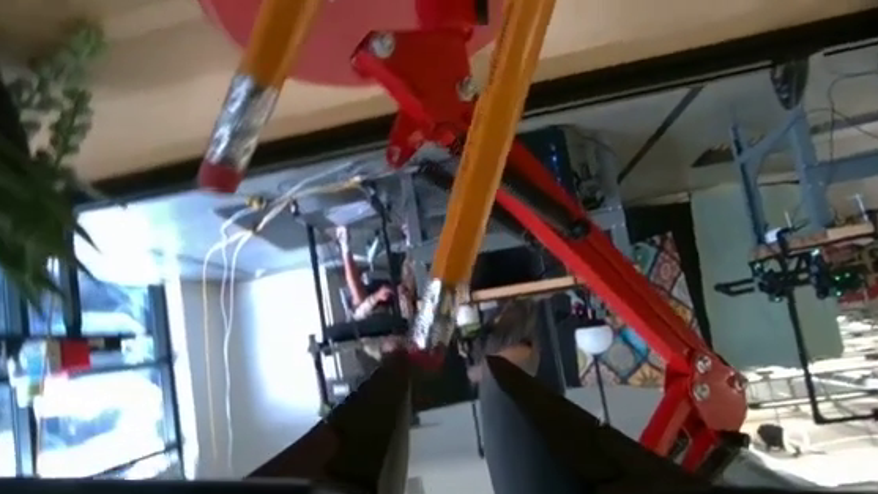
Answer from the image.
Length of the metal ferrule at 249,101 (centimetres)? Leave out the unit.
1.4
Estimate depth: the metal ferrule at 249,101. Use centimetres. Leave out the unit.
8.1
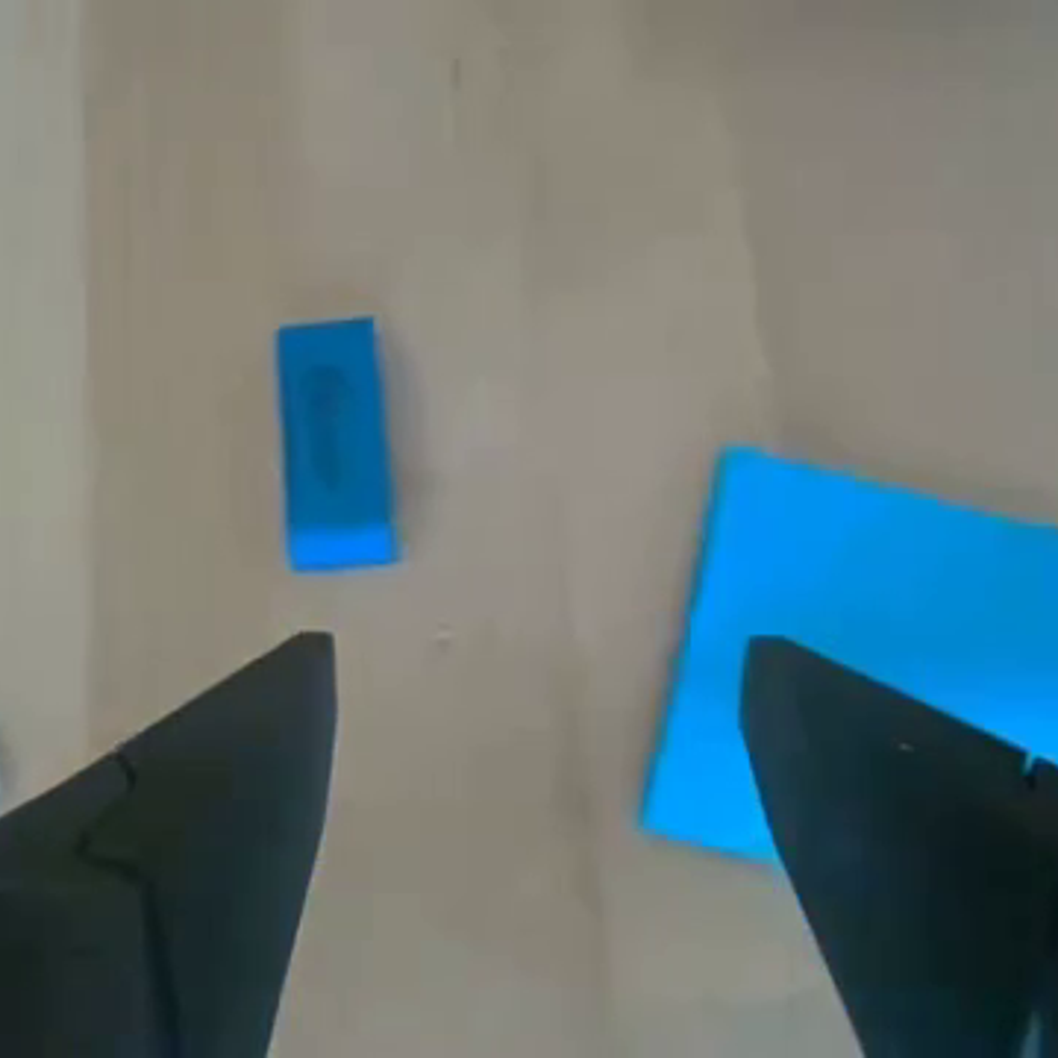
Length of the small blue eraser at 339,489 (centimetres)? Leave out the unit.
5.0
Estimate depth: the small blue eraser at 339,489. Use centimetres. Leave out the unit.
18.4
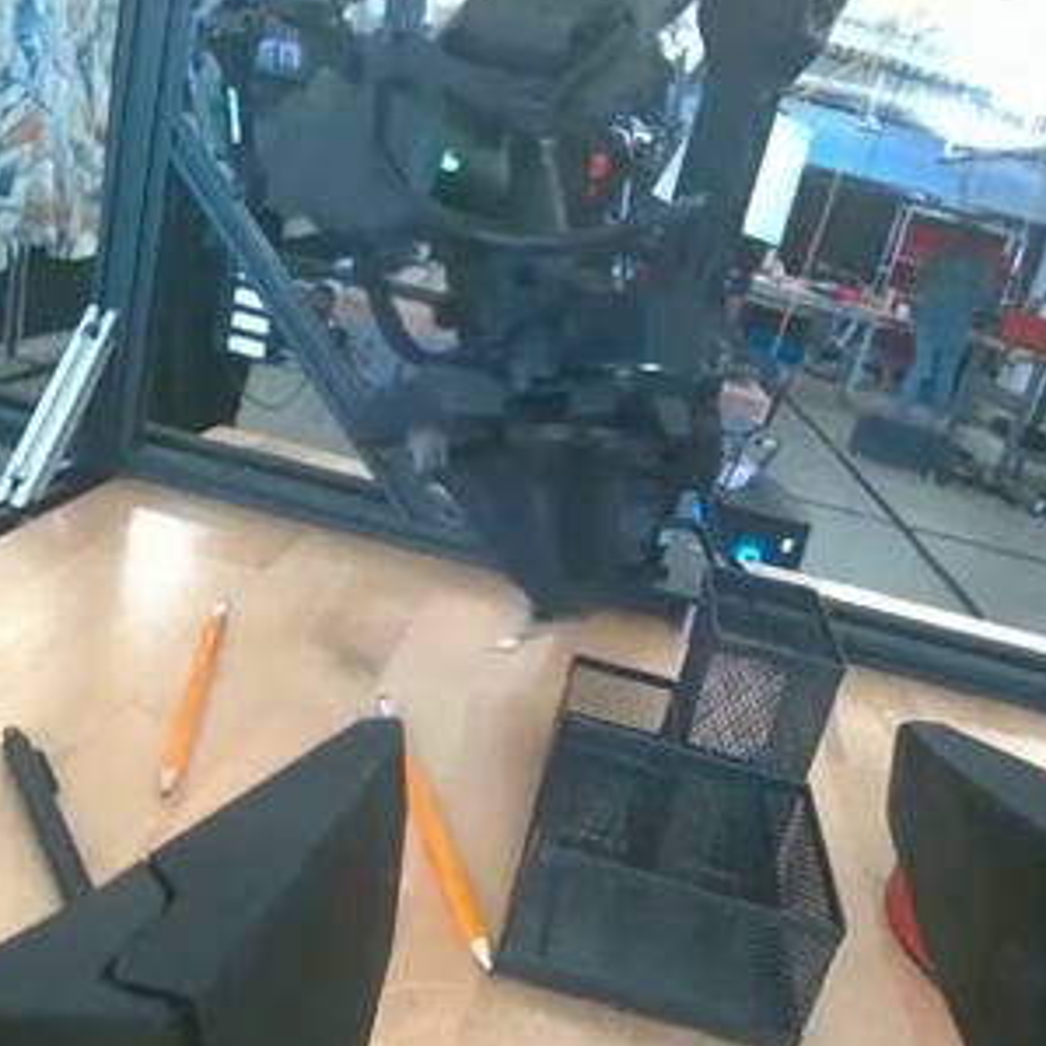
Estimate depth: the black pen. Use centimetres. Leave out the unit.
42.8
